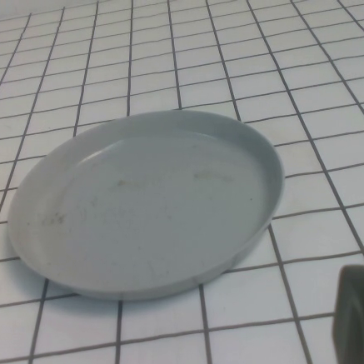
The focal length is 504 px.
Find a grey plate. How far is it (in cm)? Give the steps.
Pixel: (148, 201)
Edge pixels: (10, 241), (283, 172)
Span in pixels = √((283 - 10)² + (241 - 172)²) = 282 px
Real span ≈ 18.7 cm
Depth = focal length × real span / span in pixels = 504 × 18.7 / 282 = 33.4 cm
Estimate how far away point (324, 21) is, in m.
0.55
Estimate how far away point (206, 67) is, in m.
0.51
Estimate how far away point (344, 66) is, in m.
0.47
